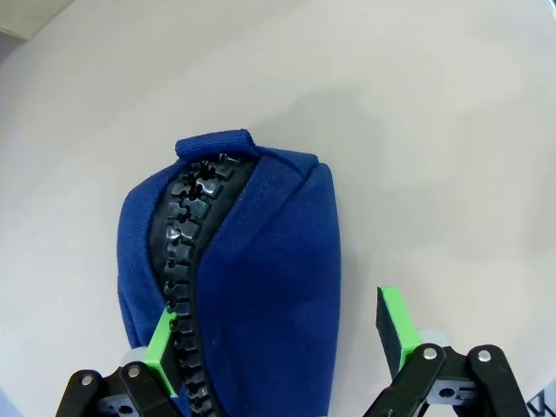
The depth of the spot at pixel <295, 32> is 0.187 meters.
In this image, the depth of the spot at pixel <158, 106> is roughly 0.192 meters.
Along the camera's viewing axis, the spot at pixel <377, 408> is 0.073 meters out.
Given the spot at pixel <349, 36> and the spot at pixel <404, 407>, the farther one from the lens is the spot at pixel <349, 36>.
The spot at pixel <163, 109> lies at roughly 0.192 meters from the camera.
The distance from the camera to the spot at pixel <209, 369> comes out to 0.120 meters.
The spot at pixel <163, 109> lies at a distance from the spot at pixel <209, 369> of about 0.147 meters.
